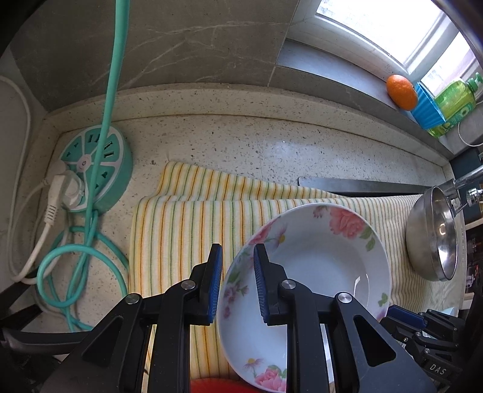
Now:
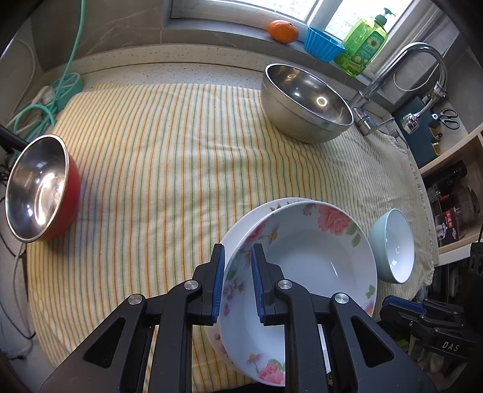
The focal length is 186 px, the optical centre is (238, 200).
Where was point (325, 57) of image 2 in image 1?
[427, 125]
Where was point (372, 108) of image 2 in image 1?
[439, 162]
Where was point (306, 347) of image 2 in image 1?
on the gripper
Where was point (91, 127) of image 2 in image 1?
hidden
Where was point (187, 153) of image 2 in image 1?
hidden
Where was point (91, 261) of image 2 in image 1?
out of view
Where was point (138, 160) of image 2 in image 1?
hidden
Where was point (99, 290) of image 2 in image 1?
out of view
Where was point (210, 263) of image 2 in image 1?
on the gripper
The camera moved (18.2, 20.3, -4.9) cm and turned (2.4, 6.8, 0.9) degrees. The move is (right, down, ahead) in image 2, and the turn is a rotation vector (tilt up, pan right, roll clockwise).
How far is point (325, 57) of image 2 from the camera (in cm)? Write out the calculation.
Same point in image 1: (427, 125)
Lens distortion: too large to triangulate
Depth by eye: about 32.9 cm
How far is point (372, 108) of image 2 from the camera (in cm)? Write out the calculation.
Same point in image 1: (439, 162)
Lens distortion: too large to triangulate
Depth by eye: about 47.8 cm
